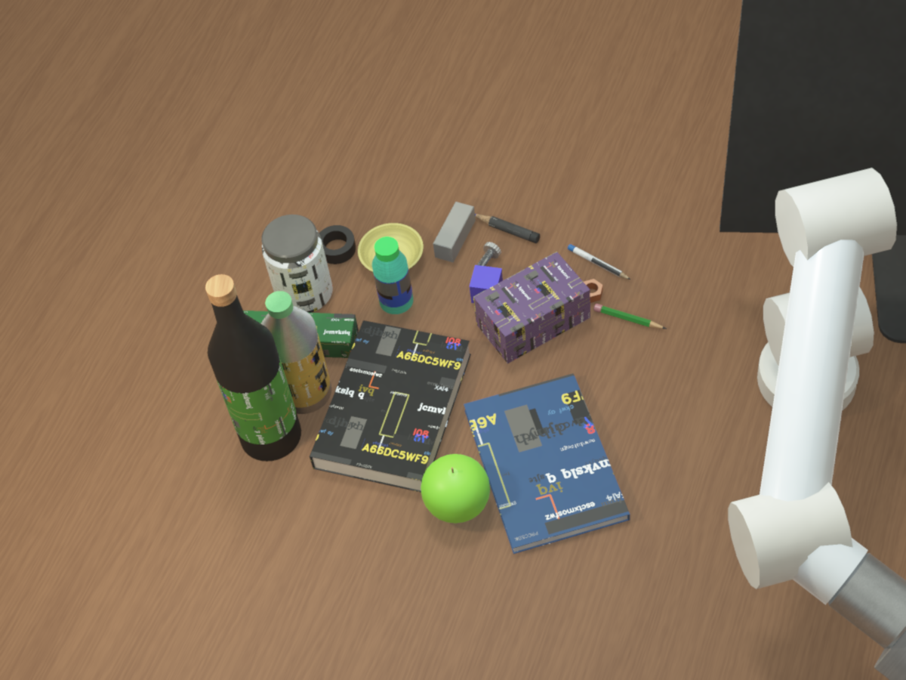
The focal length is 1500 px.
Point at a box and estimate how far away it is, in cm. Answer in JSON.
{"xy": [532, 307], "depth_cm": 183.4}
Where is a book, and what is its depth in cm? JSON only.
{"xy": [391, 406], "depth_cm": 180.4}
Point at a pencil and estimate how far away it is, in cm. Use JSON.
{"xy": [627, 316], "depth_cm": 187.7}
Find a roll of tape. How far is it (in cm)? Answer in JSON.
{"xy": [342, 251], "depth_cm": 196.2}
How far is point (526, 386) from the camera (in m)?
1.822
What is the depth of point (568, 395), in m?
1.810
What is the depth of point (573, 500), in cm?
172.6
